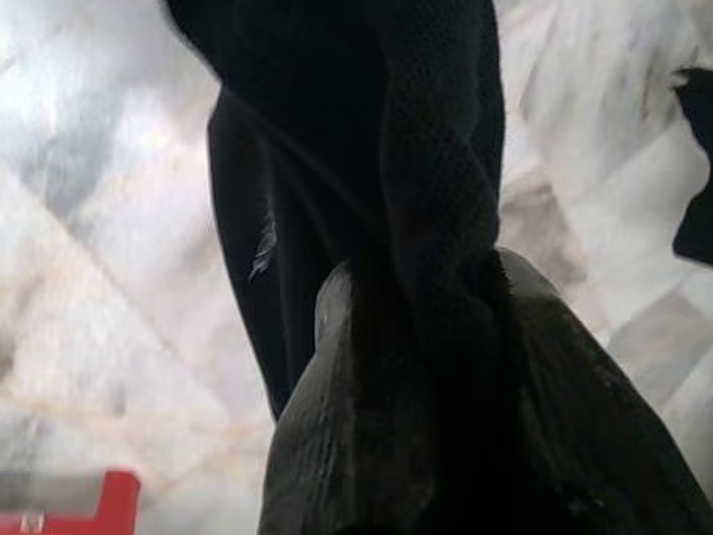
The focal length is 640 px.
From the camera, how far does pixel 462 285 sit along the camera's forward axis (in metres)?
0.066

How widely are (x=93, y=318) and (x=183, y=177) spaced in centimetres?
22.8

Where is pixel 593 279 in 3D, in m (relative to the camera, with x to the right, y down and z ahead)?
(0.396, 0.019, 1.080)

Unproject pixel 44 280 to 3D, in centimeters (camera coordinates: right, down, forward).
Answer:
(-40.0, 1.7, 79.8)

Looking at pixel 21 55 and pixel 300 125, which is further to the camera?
pixel 21 55

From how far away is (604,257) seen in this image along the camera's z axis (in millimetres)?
1070

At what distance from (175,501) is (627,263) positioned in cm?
83.4

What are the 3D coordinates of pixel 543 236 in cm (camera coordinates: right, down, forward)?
(29.5, -4.9, 101.6)

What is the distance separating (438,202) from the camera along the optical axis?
0.220 ft

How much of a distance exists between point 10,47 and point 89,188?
7.13 inches

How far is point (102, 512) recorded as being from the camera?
877 mm

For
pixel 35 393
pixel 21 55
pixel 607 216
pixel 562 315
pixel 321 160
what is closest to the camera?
pixel 562 315

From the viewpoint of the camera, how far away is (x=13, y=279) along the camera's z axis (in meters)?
0.785

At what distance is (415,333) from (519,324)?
10 millimetres

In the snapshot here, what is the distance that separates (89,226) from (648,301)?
92.8 cm

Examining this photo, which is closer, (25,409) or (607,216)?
(25,409)

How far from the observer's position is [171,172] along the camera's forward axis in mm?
793

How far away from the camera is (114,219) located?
795mm

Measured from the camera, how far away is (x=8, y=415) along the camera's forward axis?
85.6 centimetres

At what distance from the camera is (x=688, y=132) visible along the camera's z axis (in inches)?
40.28

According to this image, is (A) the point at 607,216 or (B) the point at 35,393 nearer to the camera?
(B) the point at 35,393

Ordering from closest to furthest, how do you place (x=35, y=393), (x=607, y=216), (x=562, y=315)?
(x=562, y=315) < (x=35, y=393) < (x=607, y=216)
